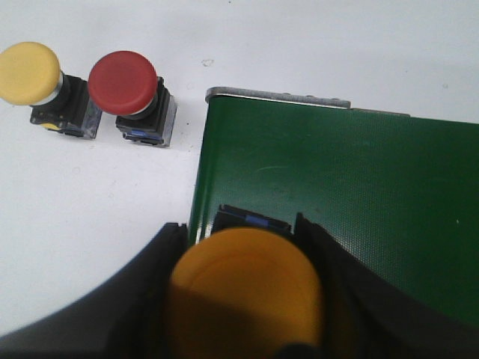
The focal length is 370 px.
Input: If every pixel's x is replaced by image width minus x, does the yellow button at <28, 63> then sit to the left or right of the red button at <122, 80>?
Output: Right
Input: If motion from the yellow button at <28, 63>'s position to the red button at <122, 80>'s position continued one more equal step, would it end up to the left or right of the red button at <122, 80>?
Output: Right
